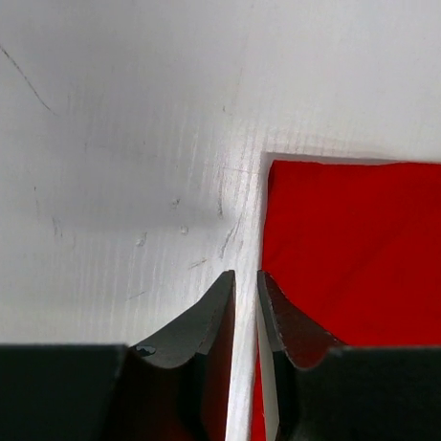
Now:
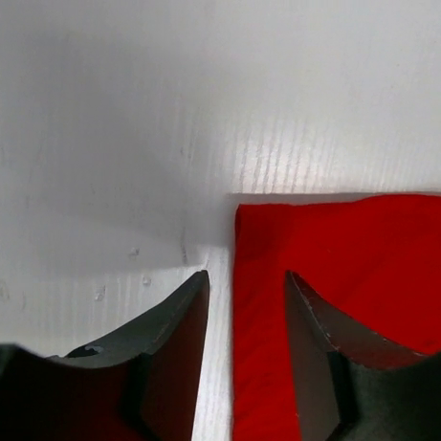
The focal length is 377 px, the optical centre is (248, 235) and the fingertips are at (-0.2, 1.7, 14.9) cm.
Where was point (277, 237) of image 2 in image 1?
[306, 196]
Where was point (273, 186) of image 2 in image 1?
[304, 146]
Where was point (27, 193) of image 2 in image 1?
[86, 140]
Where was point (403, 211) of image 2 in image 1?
[425, 178]
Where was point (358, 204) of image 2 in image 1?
[382, 169]
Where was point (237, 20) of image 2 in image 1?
out of view
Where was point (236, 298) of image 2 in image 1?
[265, 254]
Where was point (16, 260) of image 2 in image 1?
[71, 202]
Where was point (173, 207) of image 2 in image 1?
[213, 161]
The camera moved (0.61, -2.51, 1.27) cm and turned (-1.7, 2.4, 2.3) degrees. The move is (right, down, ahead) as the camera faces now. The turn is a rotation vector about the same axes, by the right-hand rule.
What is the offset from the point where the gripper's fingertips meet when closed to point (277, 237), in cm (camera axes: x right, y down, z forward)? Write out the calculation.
Same point in image 1: (306, 196)
Lens distortion: small
Corrected for the turn = (306, 196) rotated by (1.7, -2.4, -2.3) degrees = (288, 183)
Parallax in y = 183 - 237 = -54 px
Pixels from centre = 183 - 235 = -52 px
Depth = (focal length * move down - pixels from centre * move ahead) / parallax = (377 * (-2.51) - (-52) * 1.27) / (-54) = (-946.27 - (-66.04)) / (-54) = -880.23 / (-54) = 16.3 cm
Right of the camera = (x - centre x) * depth / focal length = (277 - 248) * 16.3 / 377 = 1.3 cm
Down from the camera = (y - centre y) * depth / focal length = (237 - 235) * 16.3 / 377 = 0.1 cm
Offset = (right, down, depth) - fingertips = (1.3, 0.1, 16.3) - (-0.2, 1.7, 14.9) = (1.5, -1.6, 1.4) cm
Between the fingers? no
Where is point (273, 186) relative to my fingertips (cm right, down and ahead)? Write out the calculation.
Same point in image 1: (304, 146)
Lens distortion: small
Corrected for the turn = (304, 146) rotated by (1.7, -2.4, -2.3) degrees = (284, 133)
Parallax in y = 133 - 186 = -53 px
Pixels from centre = 133 - 235 = -102 px
Depth = (focal length * move down - pixels from centre * move ahead) / parallax = (377 * (-2.51) - (-102) * 1.27) / (-53) = (-946.27 - (-129.54)) / (-53) = -816.73 / (-53) = 15.4 cm
Right of the camera = (x - centre x) * depth / focal length = (273 - 248) * 15.4 / 377 = 1.0 cm
Down from the camera = (y - centre y) * depth / focal length = (186 - 235) * 15.4 / 377 = -2.0 cm
Offset = (right, down, depth) - fingertips = (1.0, -2.0, 15.4) - (-0.2, 1.7, 14.9) = (1.2, -3.7, 0.5) cm
Between the fingers? no
